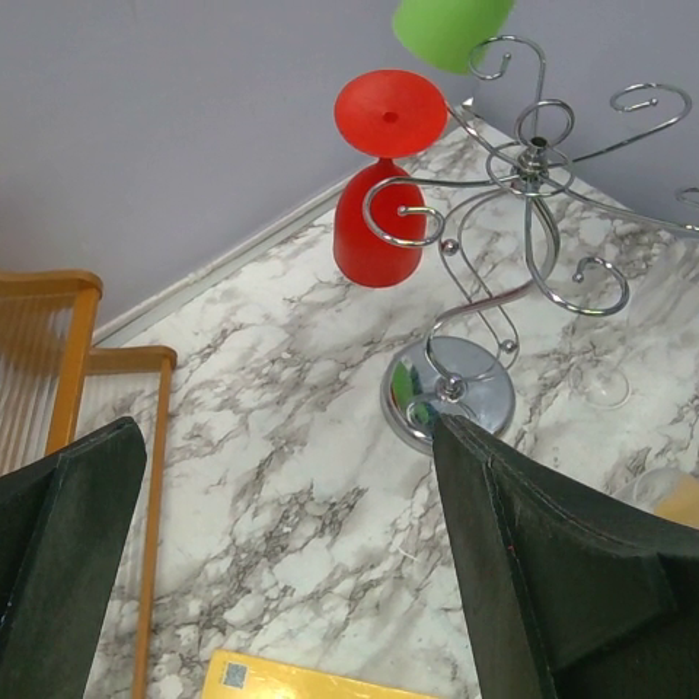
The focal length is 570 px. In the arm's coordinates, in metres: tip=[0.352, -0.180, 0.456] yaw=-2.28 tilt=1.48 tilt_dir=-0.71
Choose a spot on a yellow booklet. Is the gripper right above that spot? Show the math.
Yellow booklet: pixel (238, 676)
Spot straight below the gripper: (316, 654)
Gap right in the image ≈ -0.069 m
Gap up in the image ≈ -0.018 m
Image right, in the arm's axes = (cos(yaw), sin(yaw)) = (cos(-2.28), sin(-2.28)) = (-0.651, -0.759)
Image up, in the arm's axes = (-sin(yaw), cos(yaw)) = (0.759, -0.651)
Move = gap right × image right + gap up × image up = -0.069 × (-0.651, -0.759) + (-0.018) × (0.759, -0.651) = (0.031, 0.064) m
New position = tip + move = (0.352, -0.180) + (0.031, 0.064) = (0.383, -0.116) m
Length of the move = √(0.031² + 0.064²) = 0.071 m
Lined up (within 0.02 m)? 0.071 ≥ 0.02, so no
